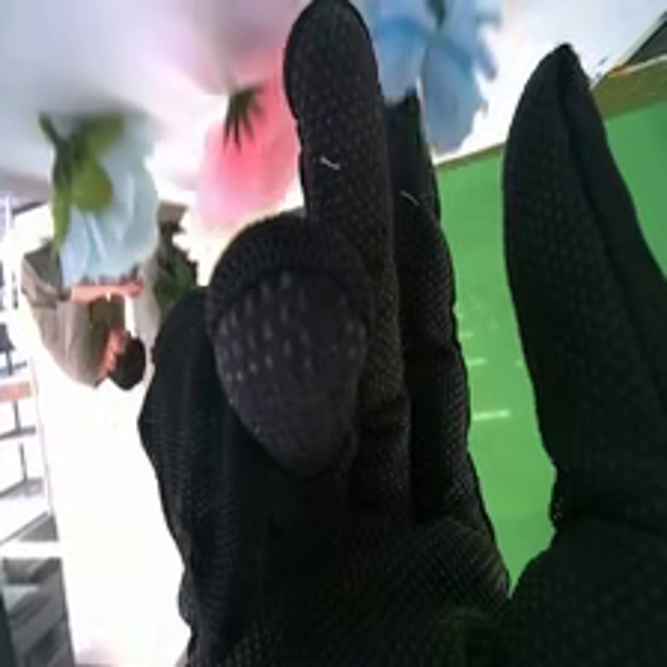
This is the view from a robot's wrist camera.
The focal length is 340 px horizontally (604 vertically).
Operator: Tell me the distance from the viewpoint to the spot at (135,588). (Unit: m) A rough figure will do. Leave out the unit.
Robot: 2.7
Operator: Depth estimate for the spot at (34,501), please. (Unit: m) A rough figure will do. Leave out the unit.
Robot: 3.3
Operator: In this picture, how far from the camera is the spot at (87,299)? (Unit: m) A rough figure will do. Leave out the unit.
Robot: 1.9
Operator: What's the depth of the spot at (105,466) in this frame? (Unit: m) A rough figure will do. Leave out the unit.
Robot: 2.7
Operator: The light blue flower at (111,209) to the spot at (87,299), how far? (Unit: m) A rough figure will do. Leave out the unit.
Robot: 2.2
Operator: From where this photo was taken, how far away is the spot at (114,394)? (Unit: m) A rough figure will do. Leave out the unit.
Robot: 2.7
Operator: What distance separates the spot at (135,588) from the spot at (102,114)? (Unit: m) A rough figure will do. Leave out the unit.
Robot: 3.3
